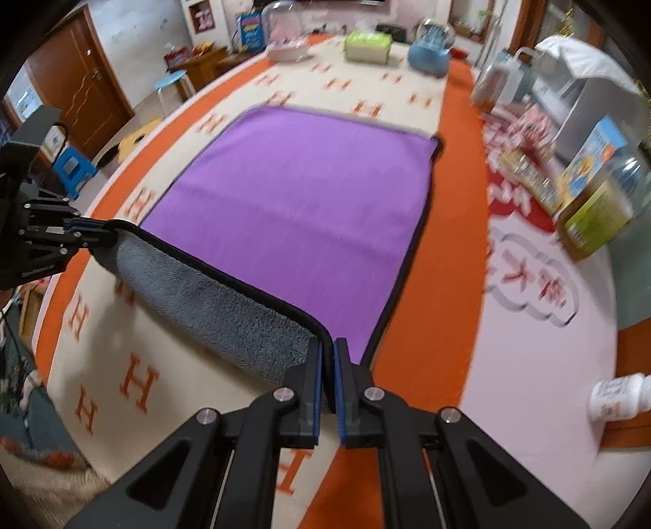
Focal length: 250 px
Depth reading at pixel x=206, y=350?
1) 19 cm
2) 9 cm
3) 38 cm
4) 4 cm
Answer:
1) 19 cm
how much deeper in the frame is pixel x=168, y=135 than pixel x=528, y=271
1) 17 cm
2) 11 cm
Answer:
2) 11 cm
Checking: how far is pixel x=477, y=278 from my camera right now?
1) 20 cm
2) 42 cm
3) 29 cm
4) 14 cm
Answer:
1) 20 cm
